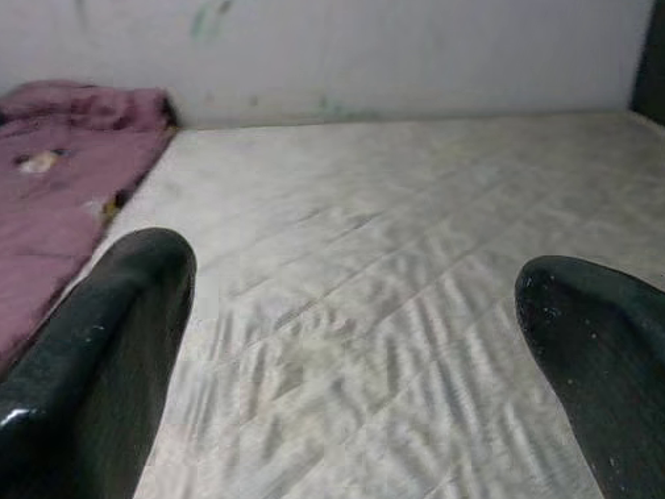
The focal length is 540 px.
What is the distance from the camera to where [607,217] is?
0.94 meters

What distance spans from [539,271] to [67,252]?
0.89 m

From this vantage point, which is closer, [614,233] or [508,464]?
[508,464]

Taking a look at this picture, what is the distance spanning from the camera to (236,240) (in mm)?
901

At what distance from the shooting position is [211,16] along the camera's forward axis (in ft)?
4.20

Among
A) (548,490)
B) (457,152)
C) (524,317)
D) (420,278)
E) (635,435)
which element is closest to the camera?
(635,435)

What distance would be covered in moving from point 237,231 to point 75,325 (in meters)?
0.87

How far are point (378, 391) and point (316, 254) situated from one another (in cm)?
30.2

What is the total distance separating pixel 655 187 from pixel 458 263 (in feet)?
1.65

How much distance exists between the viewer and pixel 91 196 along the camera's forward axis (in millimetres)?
991

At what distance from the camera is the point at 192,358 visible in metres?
0.66

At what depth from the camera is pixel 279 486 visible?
510 mm

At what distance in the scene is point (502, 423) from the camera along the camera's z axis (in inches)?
22.35

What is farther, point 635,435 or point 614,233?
point 614,233

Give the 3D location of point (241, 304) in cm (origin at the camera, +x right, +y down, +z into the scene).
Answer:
(-12.8, 7.8, 75.2)

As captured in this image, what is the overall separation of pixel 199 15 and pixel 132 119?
11.84 inches

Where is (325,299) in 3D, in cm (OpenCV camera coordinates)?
(-1.0, 7.1, 75.7)

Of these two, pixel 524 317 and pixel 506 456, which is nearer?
pixel 524 317

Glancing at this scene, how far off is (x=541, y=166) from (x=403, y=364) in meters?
0.68

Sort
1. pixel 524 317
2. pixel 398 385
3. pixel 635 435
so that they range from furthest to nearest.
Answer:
pixel 398 385
pixel 524 317
pixel 635 435

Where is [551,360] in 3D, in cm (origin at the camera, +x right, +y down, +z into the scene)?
(3.8, 1.9, 9.4)

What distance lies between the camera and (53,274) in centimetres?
80.2

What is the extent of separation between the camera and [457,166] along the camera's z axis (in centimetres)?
114.7
